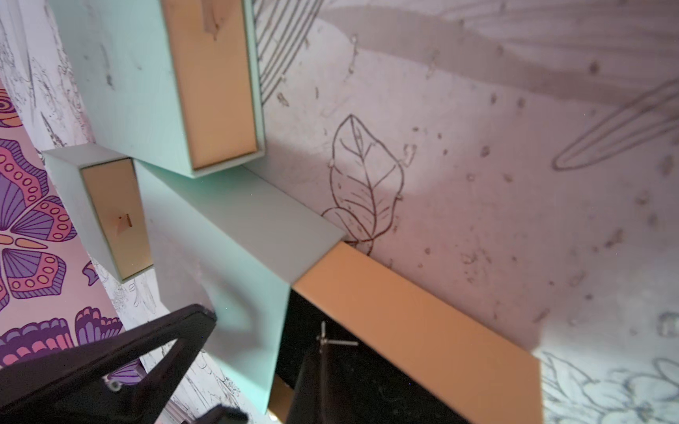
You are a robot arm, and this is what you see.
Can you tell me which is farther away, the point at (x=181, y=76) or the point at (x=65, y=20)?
the point at (x=65, y=20)
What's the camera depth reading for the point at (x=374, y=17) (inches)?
Its depth is about 3.0 inches.
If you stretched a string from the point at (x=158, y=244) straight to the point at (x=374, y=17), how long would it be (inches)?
About 5.2 inches apart.
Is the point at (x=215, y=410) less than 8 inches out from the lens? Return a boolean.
True
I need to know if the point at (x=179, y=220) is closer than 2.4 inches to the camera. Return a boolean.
False
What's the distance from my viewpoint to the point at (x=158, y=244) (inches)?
Approximately 5.1 inches.
